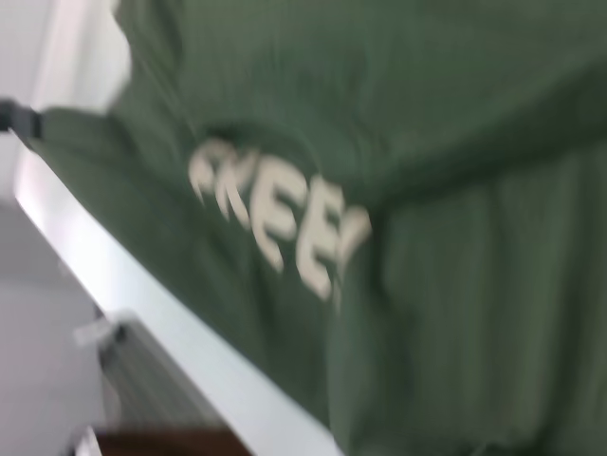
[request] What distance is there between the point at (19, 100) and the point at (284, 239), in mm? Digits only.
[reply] 600
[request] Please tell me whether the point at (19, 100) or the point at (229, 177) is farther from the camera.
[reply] point at (19, 100)
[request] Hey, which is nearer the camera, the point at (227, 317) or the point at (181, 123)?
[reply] point at (227, 317)
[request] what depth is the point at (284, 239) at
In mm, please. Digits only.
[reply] 365
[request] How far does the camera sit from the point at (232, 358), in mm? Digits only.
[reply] 387
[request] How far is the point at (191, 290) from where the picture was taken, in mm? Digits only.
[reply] 435
